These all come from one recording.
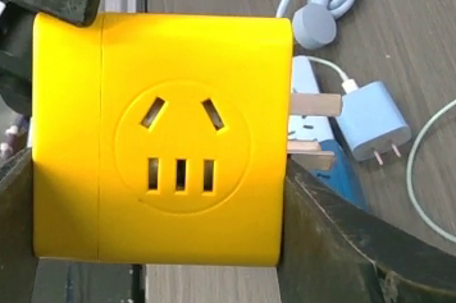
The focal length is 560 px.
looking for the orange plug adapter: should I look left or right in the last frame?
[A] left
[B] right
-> [A]
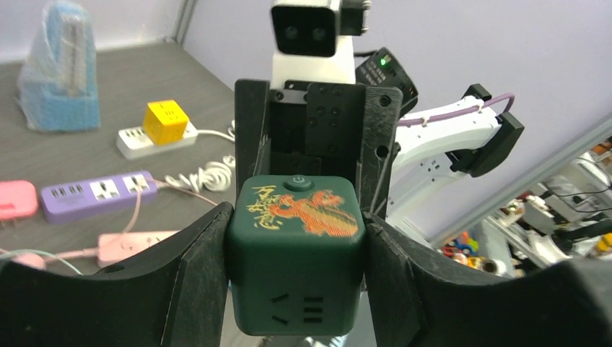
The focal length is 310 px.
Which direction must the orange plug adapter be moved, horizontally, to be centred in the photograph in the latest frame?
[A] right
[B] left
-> [A]
